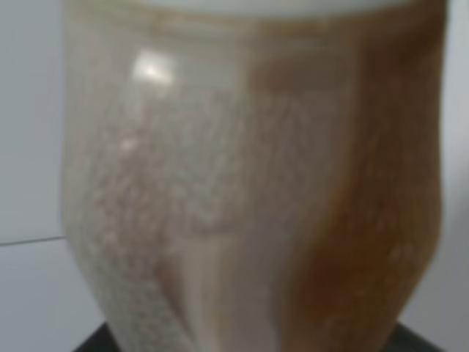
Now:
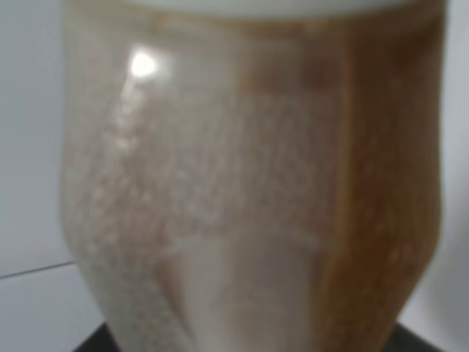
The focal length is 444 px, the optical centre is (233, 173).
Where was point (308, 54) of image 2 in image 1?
[299, 68]
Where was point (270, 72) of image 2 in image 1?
[261, 80]
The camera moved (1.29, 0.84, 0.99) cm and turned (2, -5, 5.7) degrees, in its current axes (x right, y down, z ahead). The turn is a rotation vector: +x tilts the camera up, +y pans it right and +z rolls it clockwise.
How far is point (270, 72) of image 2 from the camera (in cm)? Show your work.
In image 1: (261, 80)
Lens distortion: small
With the camera's turn undone = (261, 80) rotated by (-2, 5, -5.7) degrees = (291, 91)
Parallax in x = 291 - 270 = 21 px
Pixels from centre = 291 - 233 = 58 px
Depth = (focal length · move right - pixels from centre · move ahead) / parallax = (444 · 1.29 - 58 · 0.99) / 21 = (572.76 - 57.42) / 21 = 515.34 / 21 = 24.5 cm
